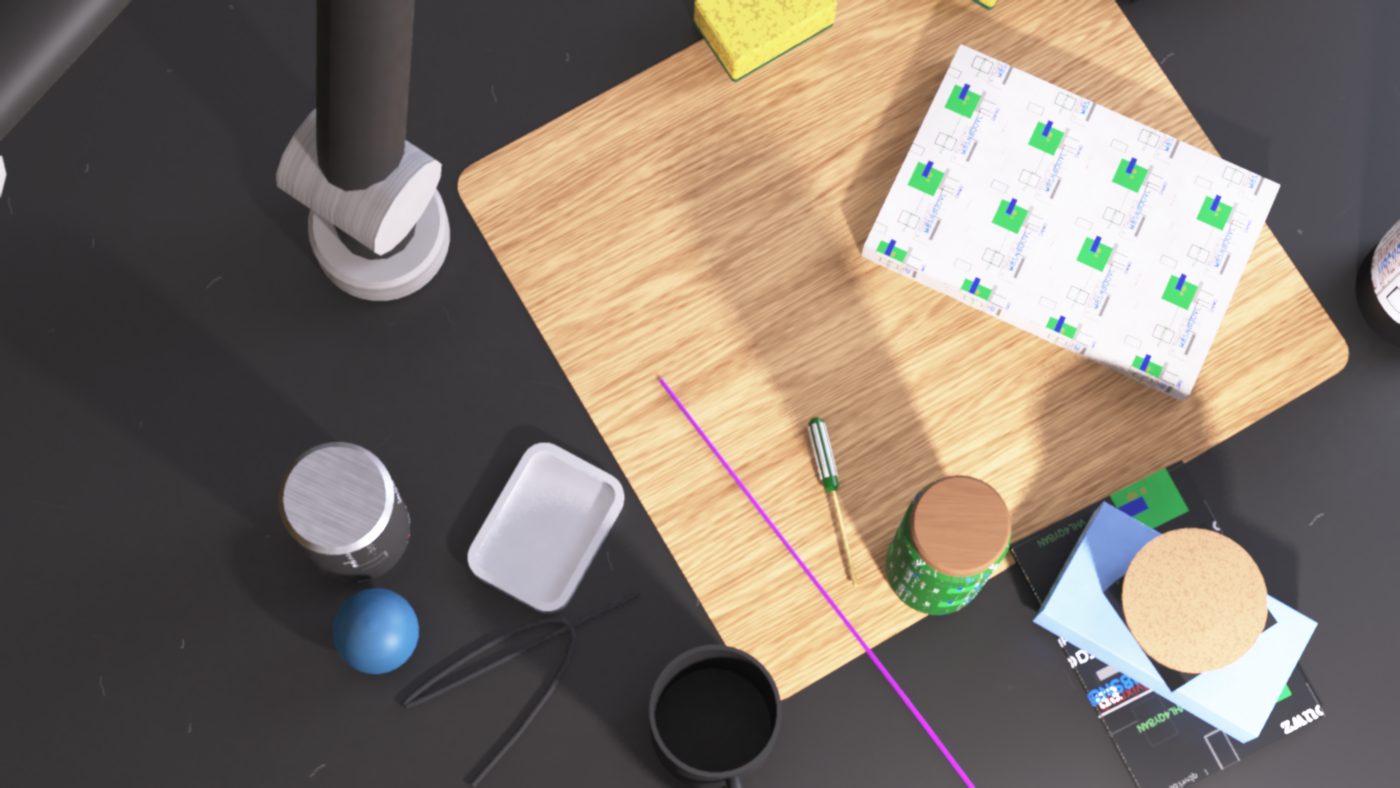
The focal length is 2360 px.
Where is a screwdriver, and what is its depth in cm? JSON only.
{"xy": [829, 479], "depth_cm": 161.9}
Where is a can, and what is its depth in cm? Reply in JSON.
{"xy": [344, 511], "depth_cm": 150.9}
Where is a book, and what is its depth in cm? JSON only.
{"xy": [1071, 222], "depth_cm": 165.7}
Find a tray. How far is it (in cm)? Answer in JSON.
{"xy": [546, 528], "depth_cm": 161.7}
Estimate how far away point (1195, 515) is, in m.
1.62
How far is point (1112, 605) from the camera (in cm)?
155.6
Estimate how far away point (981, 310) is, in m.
1.66
